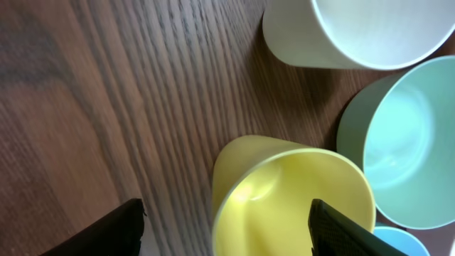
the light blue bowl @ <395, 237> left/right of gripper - Right.
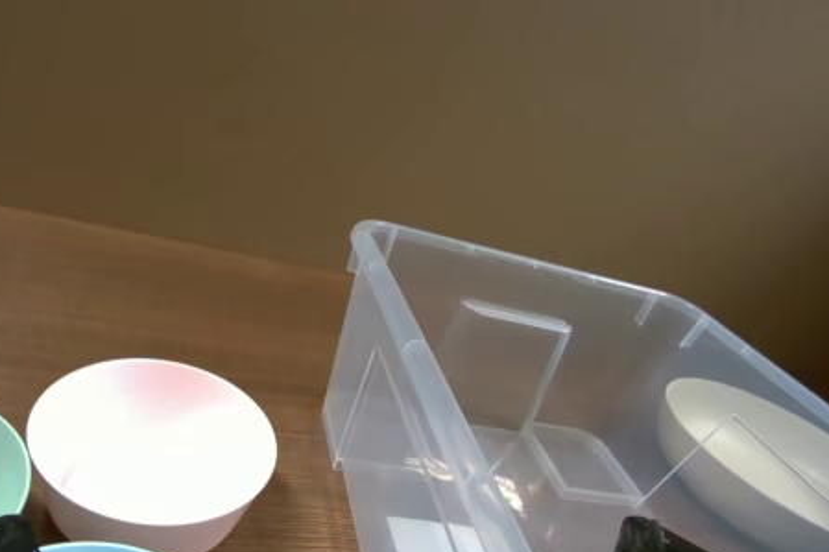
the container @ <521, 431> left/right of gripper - Right.
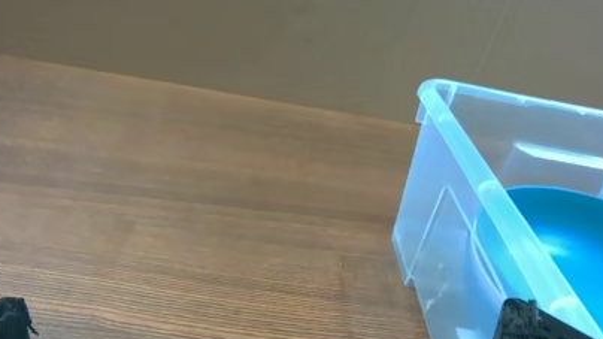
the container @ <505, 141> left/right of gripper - Right.
